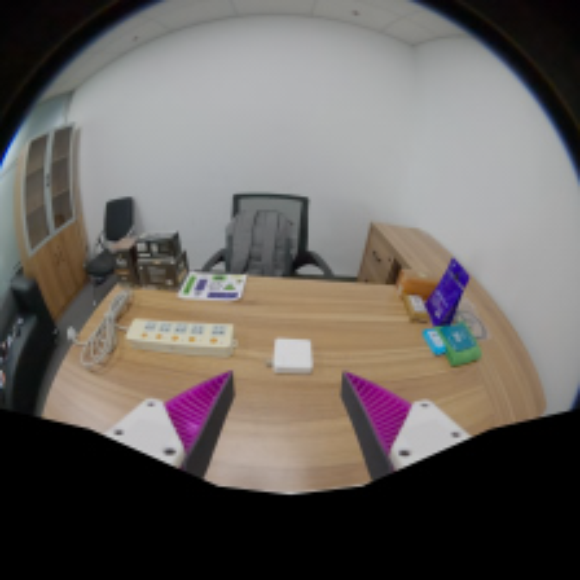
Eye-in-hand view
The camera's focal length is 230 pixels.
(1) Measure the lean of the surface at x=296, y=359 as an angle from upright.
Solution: 88°
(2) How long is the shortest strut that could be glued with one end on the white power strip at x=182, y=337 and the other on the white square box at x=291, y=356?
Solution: 8.2 cm
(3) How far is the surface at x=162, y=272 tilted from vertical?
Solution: 3°
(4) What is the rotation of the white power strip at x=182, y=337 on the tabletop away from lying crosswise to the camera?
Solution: 5°
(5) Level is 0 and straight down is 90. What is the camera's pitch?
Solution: 36°
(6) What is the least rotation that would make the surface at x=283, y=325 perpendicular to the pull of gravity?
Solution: 0°
